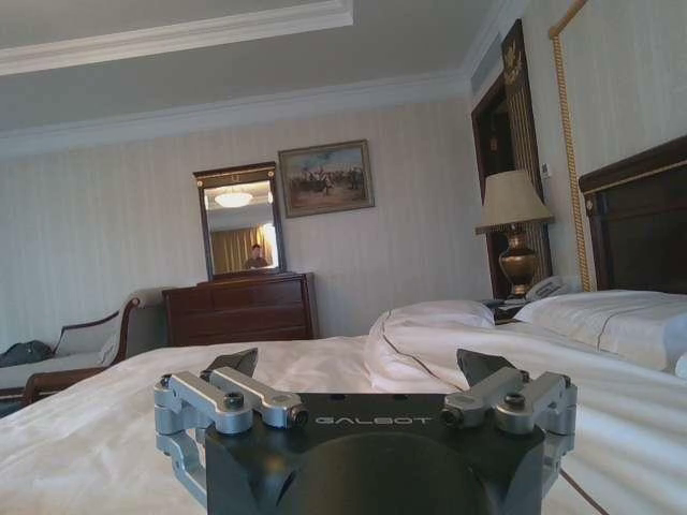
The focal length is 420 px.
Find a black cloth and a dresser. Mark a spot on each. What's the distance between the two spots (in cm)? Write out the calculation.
Black cloth: pixel (34, 351), depth ≈ 341.0 cm
Dresser: pixel (256, 308), depth ≈ 314.9 cm
Offset in the image plane ≈ 190.7 cm
Depth offset = 341.0 - 314.9 = 26.1 cm
Straight-line distance = √(offset in the image plane² + depth offset²) = √(190.7² + 26.1²) = 192.5 cm
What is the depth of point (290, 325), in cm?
312.2
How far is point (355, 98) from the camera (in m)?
3.543
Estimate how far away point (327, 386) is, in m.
0.958
